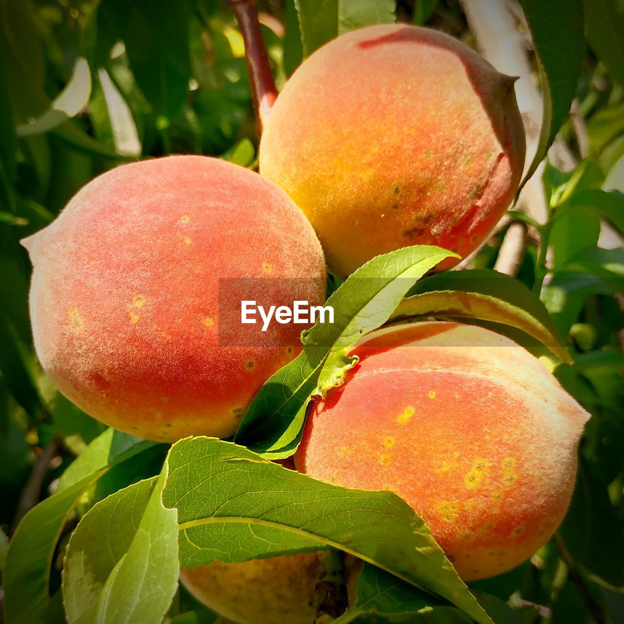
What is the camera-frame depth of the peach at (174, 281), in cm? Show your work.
Edge pixels: (28, 298), (324, 298)
Physical span parallel to the image plane ~ 6.9 cm
Apparent span = 324 - 28 = 296 px
Focal length ~ 640 px
Distance = focal length * physical span / apparent span = 640 * 6.9 / 296 = 14.9 cm
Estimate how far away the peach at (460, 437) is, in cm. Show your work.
Edge pixels: (351, 352), (571, 496)
Physical span parallel to the image plane ~ 5.7 cm
Apparent span = sqrt((571 - 351)**2 + (496 - 352)**2) = 263 px
Distance = focal length * physical span / apparent span = 640 * 5.7 / 263 = 13.9 cm
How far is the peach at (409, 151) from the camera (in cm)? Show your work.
Edge pixels: (259, 151), (525, 151)
Physical span parallel to the image plane ~ 7.0 cm
Apparent span = 525 - 259 = 266 px
Distance = focal length * physical span / apparent span = 640 * 7.0 / 266 = 16.8 cm
